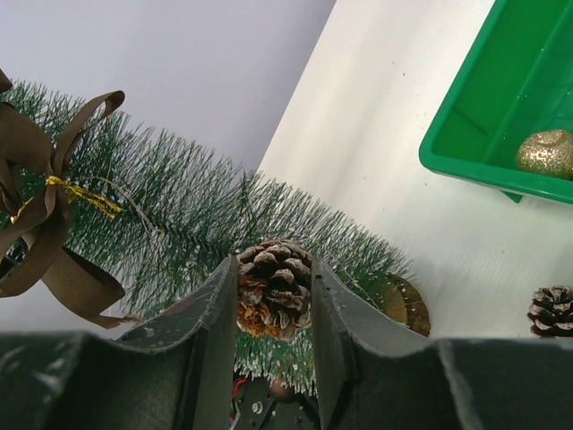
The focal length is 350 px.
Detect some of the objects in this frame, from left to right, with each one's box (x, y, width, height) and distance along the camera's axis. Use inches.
1. small green christmas tree: [2, 82, 405, 310], 8.4 in
2. green plastic bin: [419, 0, 154, 203], 11.0 in
3. gold glitter ball: [517, 130, 56, 50], 8.8 in

